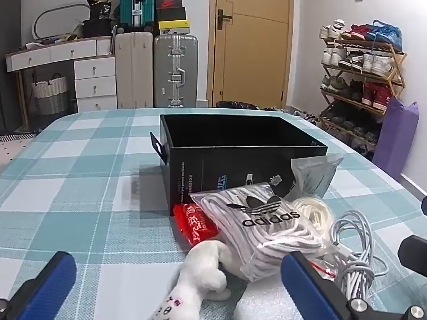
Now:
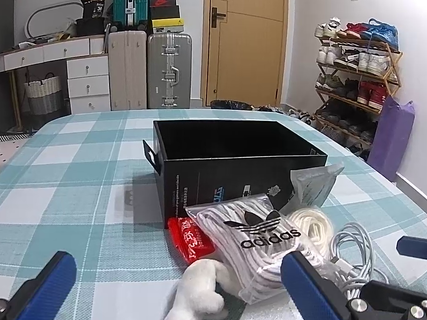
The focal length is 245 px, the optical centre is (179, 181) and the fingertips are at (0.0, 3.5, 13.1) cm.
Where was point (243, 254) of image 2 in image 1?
[245, 233]
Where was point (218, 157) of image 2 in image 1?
[221, 145]
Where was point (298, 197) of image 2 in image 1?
[299, 187]
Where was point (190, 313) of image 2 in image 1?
[193, 290]
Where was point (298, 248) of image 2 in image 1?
[298, 229]
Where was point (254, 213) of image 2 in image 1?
[256, 198]
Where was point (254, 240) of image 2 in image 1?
[255, 220]
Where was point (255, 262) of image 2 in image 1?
[256, 239]
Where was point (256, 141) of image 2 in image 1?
[259, 133]
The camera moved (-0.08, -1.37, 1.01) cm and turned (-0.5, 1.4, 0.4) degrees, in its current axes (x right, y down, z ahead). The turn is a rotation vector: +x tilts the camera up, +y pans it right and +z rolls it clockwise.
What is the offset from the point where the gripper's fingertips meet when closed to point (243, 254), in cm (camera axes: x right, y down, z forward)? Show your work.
In image 1: (245, 233)
Lens distortion: too large to triangulate
Depth ≈ 14.2 cm
Right of the camera ≈ 3.9 cm
Down from the camera ≈ 4.5 cm
From the fingertips = (right, down, depth) − fingertips = (3.9, 4.5, 14.2) − (0.0, 3.5, 13.1) = (3.9, 1.0, 1.1) cm
Would the fingertips close on that exact spot? maybe
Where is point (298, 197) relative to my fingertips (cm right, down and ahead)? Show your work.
In image 1: (299, 187)
Lens distortion: too large to triangulate
Depth ≈ 22.2 cm
Right of the camera ≈ 11.8 cm
Down from the camera ≈ 1.6 cm
From the fingertips = (right, down, depth) − fingertips = (11.8, 1.6, 22.2) − (0.0, 3.5, 13.1) = (11.8, -1.9, 9.1) cm
Would the fingertips close on that exact spot? no
